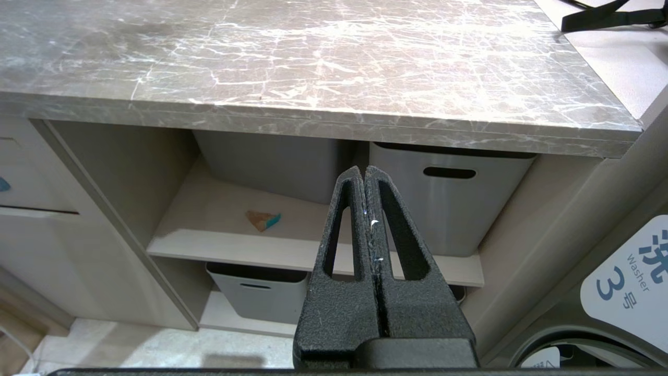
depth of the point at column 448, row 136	14.0 inches
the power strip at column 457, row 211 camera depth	not found
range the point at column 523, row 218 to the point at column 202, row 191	27.7 inches
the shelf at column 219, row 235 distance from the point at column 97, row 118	16.4 inches
